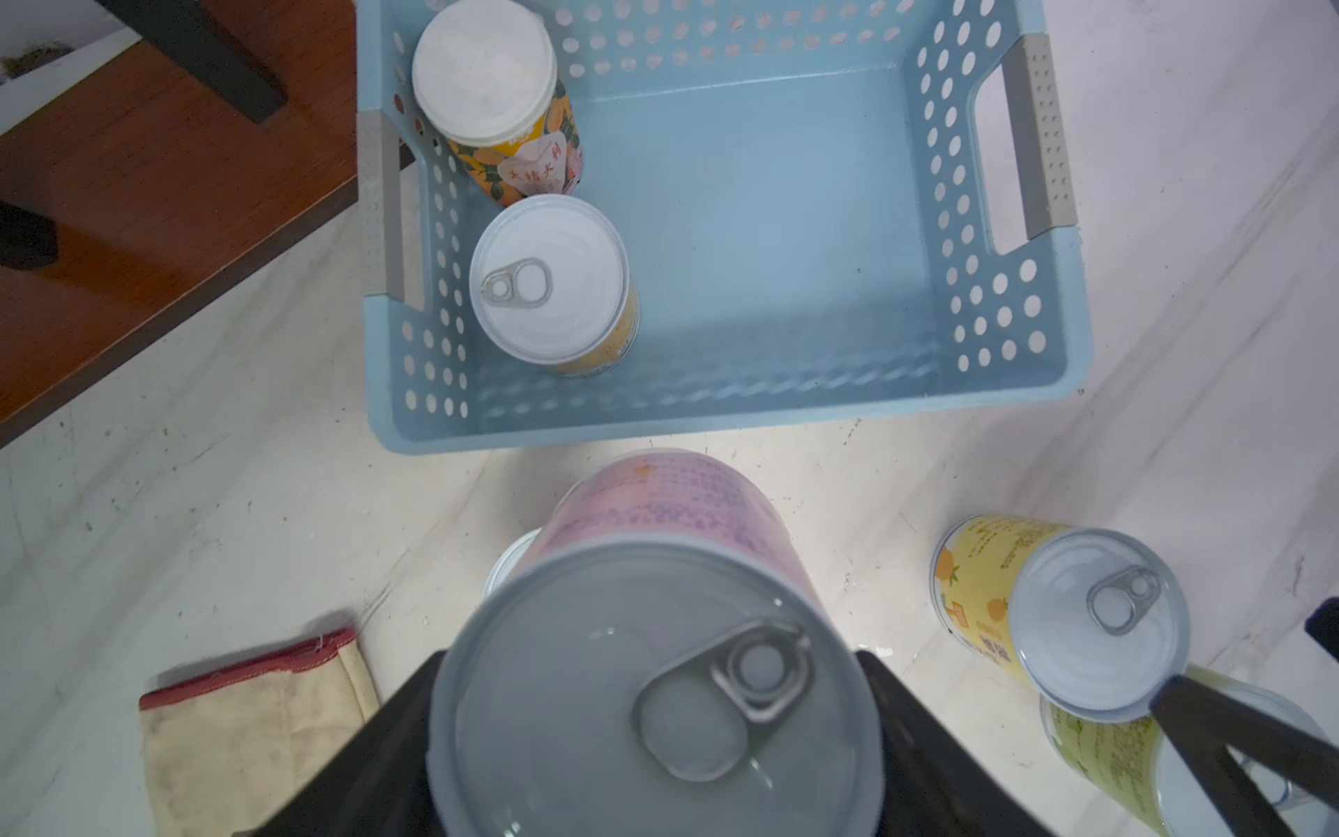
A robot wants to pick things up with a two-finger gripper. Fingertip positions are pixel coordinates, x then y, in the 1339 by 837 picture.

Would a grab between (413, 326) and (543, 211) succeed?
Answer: No

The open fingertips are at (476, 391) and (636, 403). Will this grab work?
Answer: No

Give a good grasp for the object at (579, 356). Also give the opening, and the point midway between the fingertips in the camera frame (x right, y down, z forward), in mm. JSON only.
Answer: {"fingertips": [[496, 354], [632, 246]], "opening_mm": 90, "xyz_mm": [-50, -56, 250]}

